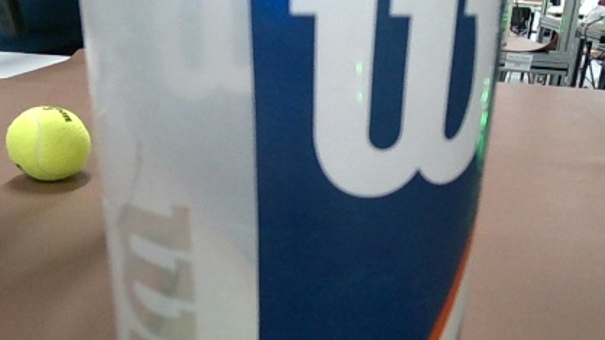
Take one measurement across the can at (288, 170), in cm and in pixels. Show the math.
Physical size ≈ 5.9 cm
Edge pixels: (102, 170), (481, 170)
Size in pixels = 481 - 102 = 379 px
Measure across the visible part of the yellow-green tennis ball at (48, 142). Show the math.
Physical size ≈ 6.5 cm
Edge pixels: (48, 106), (48, 180)
Size in pixels = 180 - 106 = 74 px
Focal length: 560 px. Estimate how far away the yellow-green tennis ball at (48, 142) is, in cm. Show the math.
Distance from the camera = focal length * physical size / size in pixels = 560 * 6.5 / 74 = 49.2 cm
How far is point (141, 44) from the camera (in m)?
0.073
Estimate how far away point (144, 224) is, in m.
0.082
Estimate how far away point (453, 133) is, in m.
0.081
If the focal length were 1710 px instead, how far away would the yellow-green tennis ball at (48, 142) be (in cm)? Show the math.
Distance from the camera = focal length * physical size / size in pixels = 1710 * 6.5 / 74 = 150.2 cm
